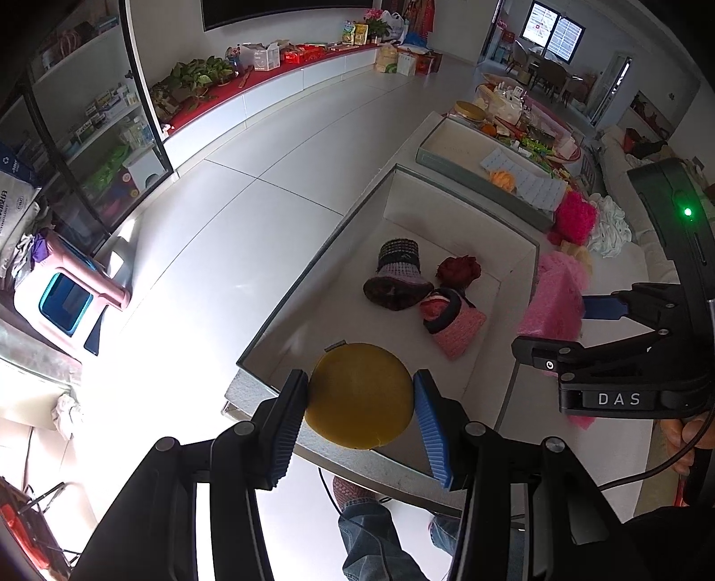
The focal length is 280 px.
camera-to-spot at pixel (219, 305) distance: 86.8cm
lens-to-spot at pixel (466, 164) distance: 46.8cm
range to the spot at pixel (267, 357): 23.4cm
